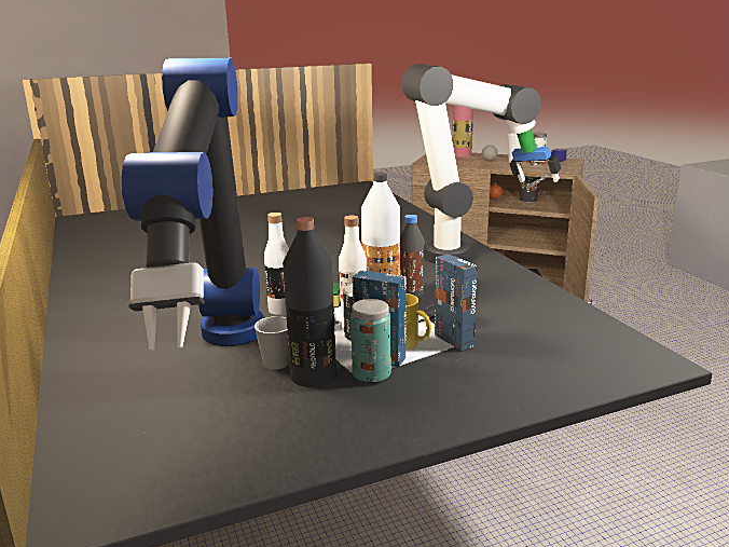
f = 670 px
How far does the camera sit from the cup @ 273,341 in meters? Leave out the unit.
1.28
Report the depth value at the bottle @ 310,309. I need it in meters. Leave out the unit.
1.19
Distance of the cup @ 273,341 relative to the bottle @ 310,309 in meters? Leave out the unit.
0.14
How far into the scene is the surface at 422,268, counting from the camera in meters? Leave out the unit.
1.60
